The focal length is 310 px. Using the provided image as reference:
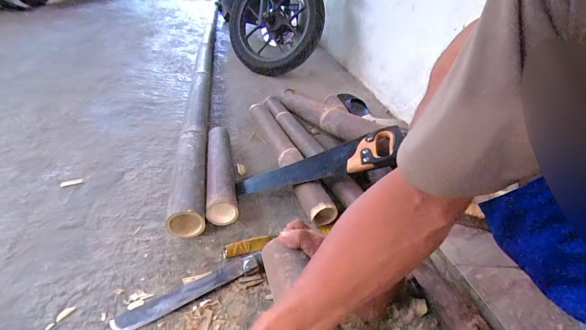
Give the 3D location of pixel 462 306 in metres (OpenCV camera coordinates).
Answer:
(0.292, 0.245, 0.530)

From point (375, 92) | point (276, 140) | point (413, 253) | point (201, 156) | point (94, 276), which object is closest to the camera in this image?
point (413, 253)

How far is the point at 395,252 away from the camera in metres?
0.290

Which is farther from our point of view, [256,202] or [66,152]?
[66,152]

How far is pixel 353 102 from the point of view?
1.167 metres

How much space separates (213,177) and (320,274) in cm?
48.4

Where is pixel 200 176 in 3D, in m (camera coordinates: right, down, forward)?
(-0.215, 0.027, 0.715)

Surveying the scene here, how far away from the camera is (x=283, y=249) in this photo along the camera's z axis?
0.469 meters

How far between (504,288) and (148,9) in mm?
2394

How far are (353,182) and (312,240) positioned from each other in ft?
0.995

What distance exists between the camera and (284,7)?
149.1cm

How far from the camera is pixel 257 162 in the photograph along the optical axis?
0.979 meters

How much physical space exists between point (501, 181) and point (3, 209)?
0.884m

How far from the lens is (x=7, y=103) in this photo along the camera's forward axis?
39.59 inches

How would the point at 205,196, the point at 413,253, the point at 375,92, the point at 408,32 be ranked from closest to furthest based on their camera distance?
the point at 413,253
the point at 205,196
the point at 408,32
the point at 375,92

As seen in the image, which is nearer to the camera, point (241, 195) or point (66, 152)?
point (241, 195)

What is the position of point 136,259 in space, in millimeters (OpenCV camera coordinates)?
(-297, 179, 581)

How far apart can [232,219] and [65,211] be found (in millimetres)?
362

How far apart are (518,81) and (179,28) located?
2085mm

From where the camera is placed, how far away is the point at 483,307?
527 mm

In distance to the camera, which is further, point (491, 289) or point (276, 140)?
point (276, 140)

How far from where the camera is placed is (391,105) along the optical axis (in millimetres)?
1208

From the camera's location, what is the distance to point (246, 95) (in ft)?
4.193
